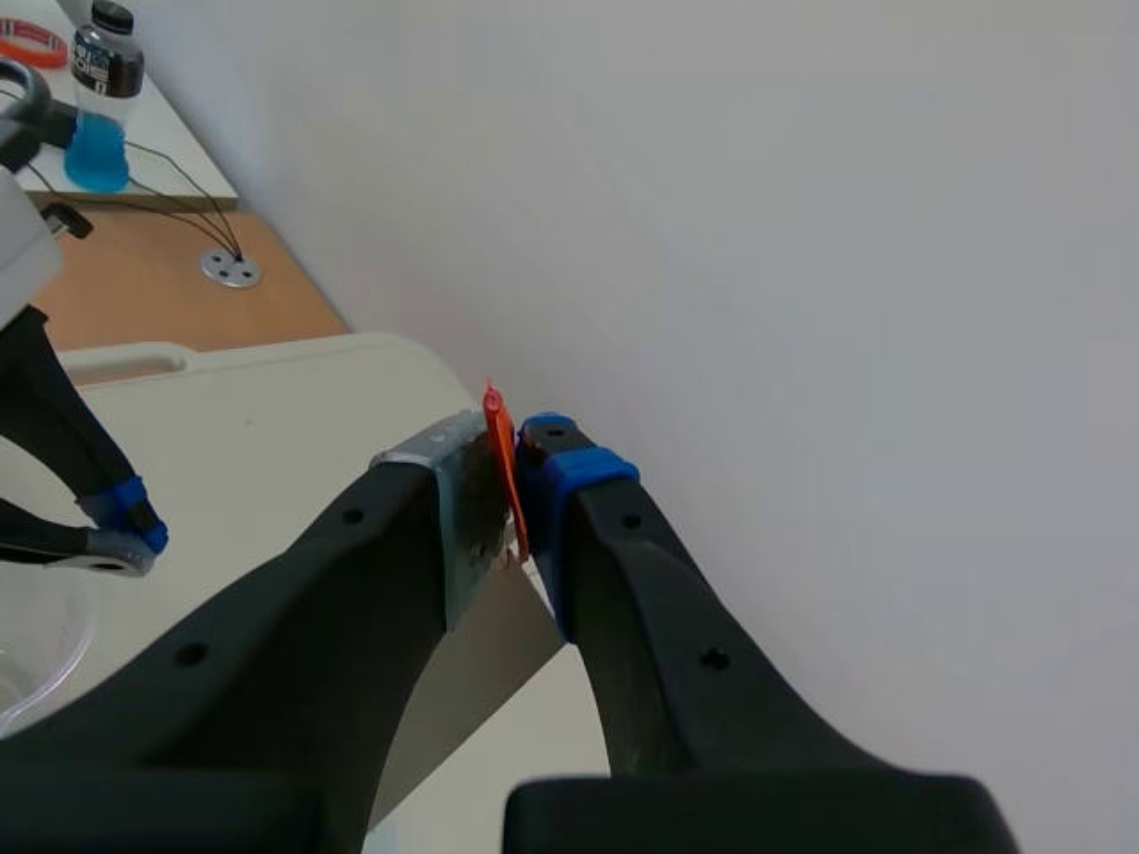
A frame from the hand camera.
**Question:** What's the depth of the small blue bottle in this frame? [cm] Use a full sentence.
**Answer:** The depth of the small blue bottle is 77.3cm.

**Question:** Work out how long the blue liquid is. [cm] Use a full sentence.
**Answer:** Based on the photo, the length of the blue liquid is estimated at 9.2cm.

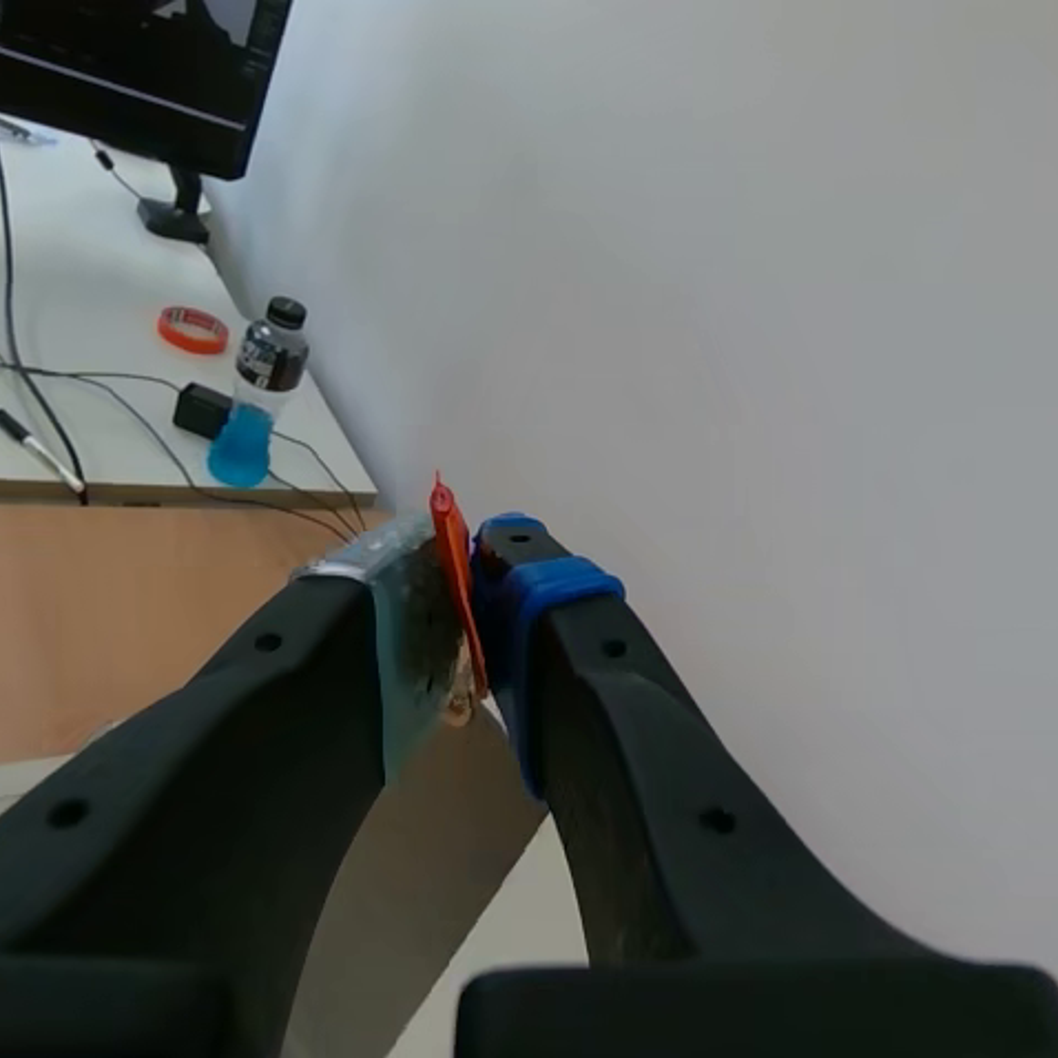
**Question:** What's the depth of the small blue bottle in this frame? [cm] Use a full sentence.
**Answer:** The depth of the small blue bottle is 90.3cm.

